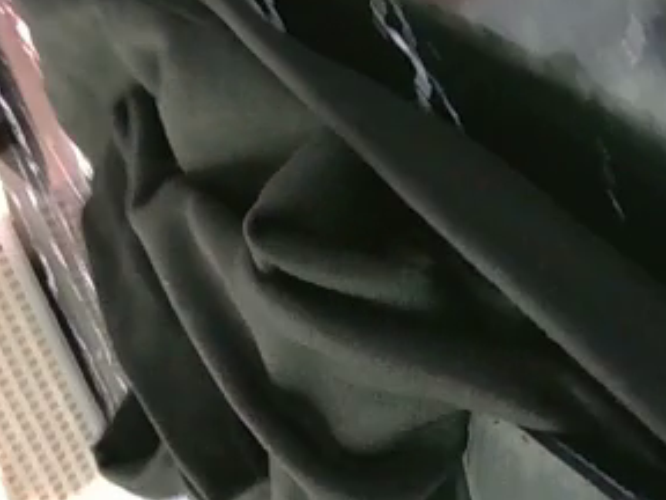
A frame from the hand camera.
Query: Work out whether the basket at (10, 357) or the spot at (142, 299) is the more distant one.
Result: The basket at (10, 357).
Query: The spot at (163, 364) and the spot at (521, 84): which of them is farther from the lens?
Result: The spot at (163, 364).
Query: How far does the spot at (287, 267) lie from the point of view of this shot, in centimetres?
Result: 13.6 cm.
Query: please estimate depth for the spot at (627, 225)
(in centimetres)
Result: 11.4 cm.
